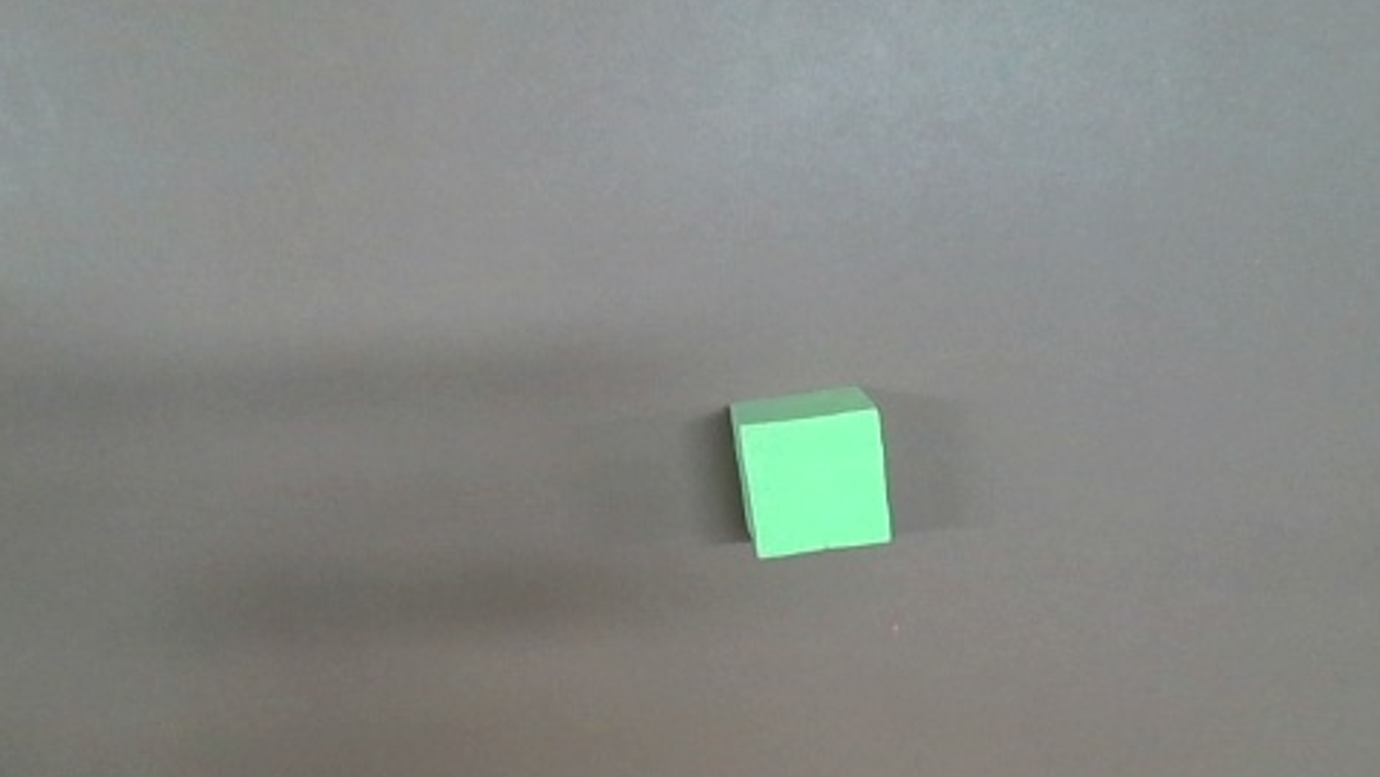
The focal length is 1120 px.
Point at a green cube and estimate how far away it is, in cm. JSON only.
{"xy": [812, 469], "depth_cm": 47.8}
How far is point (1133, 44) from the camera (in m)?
0.479
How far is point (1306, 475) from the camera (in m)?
0.536
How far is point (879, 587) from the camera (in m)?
0.554
